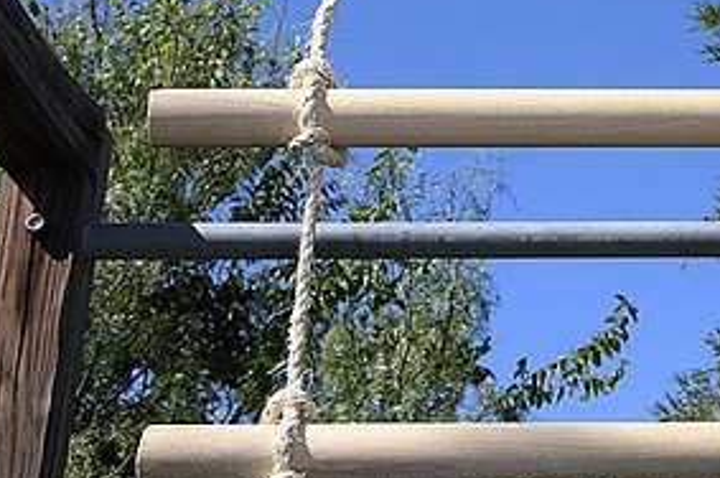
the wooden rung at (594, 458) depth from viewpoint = 1.17 m.
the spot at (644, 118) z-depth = 1.26 m.
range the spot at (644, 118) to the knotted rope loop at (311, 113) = 0.18 m.
